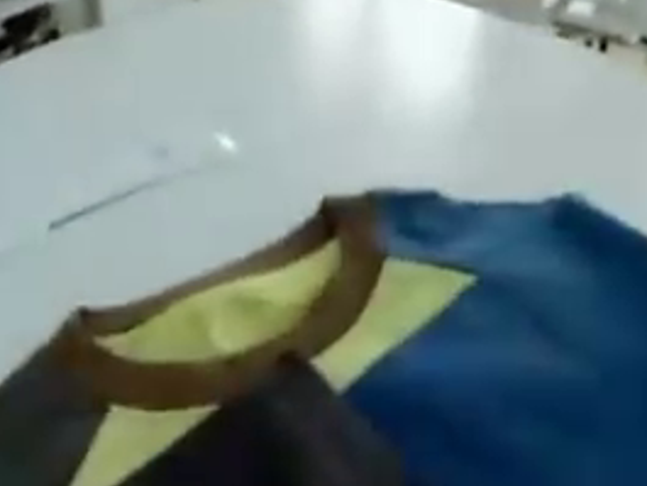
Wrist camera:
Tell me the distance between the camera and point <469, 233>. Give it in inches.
Point <469, 233> has a depth from the camera of 8in.
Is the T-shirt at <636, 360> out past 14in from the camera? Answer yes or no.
No.
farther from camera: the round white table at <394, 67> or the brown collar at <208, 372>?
Between the round white table at <394, 67> and the brown collar at <208, 372>, the object deeper in the scene is the round white table.
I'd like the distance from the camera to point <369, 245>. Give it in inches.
Judging by eye, point <369, 245> is 8in from the camera.
